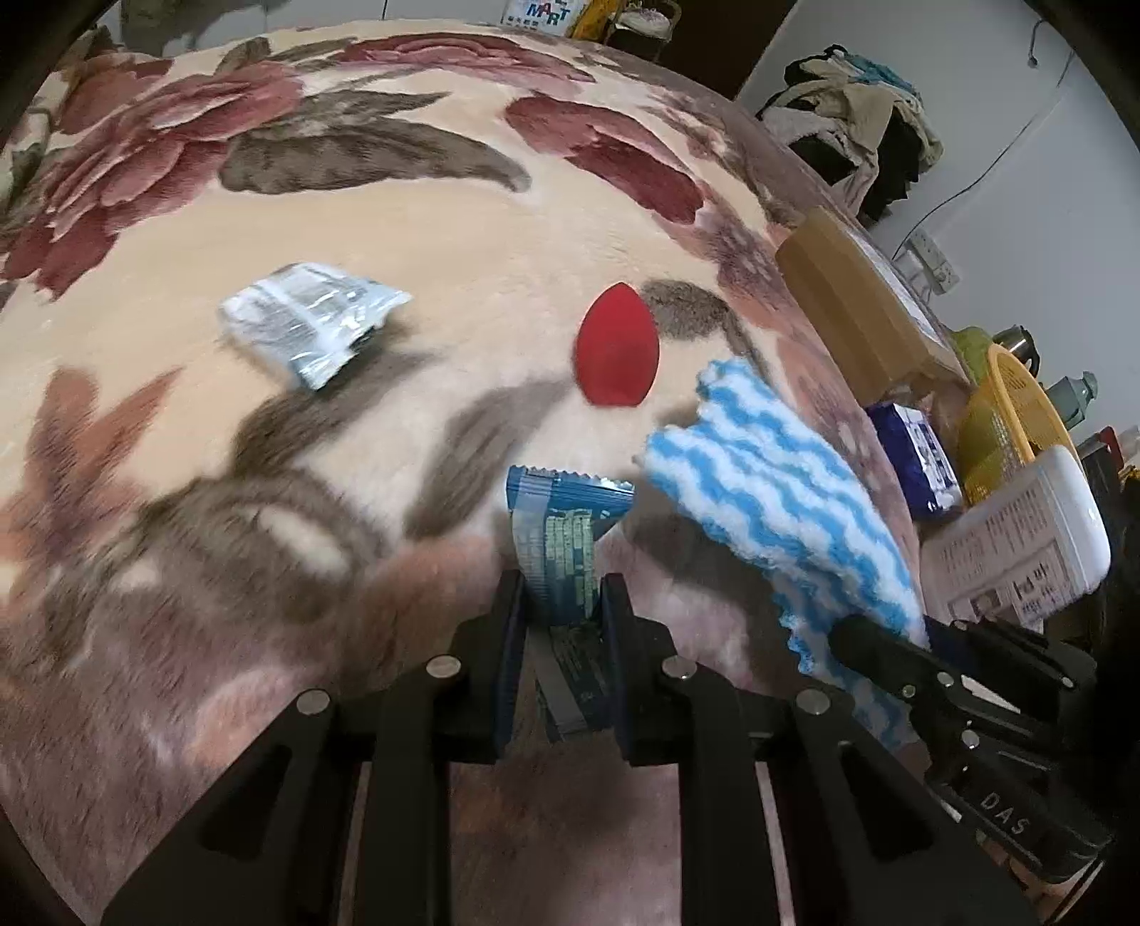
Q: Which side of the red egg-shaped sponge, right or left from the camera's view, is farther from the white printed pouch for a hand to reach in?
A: Right
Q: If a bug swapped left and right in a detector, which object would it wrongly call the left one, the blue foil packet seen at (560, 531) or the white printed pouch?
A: The blue foil packet
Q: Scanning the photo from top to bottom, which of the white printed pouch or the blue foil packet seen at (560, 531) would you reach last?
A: The blue foil packet
